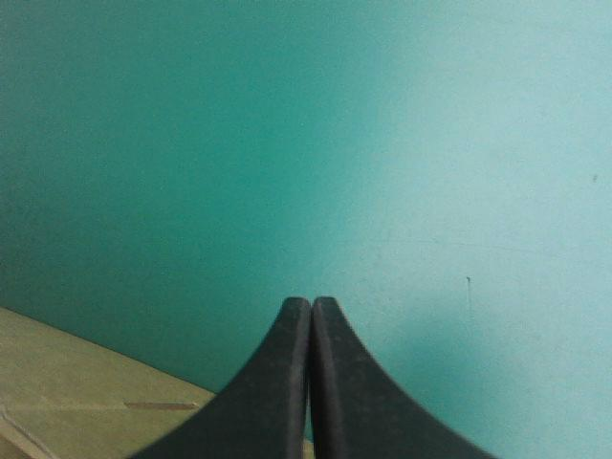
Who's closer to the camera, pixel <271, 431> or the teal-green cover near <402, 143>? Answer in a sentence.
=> Of pixel <271, 431> and the teal-green cover near <402, 143>, the camera is closer to pixel <271, 431>.
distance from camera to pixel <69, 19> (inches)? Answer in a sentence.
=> The distance from the camera to pixel <69, 19> is 16.0 inches.
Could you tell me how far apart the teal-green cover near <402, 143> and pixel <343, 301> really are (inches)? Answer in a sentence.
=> The distance of the teal-green cover near <402, 143> from pixel <343, 301> is about 4.1 inches.
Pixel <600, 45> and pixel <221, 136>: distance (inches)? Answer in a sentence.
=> The direct distance between pixel <600, 45> and pixel <221, 136> works out to 9.5 inches.
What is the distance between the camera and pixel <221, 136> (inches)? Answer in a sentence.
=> In camera coordinates, pixel <221, 136> has a depth of 13.2 inches.
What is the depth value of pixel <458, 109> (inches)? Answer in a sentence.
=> From the viewpoint of this photo, pixel <458, 109> is 11.5 inches away.
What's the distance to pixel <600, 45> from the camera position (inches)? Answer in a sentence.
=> From where the picture was taken, pixel <600, 45> is about 10.9 inches away.
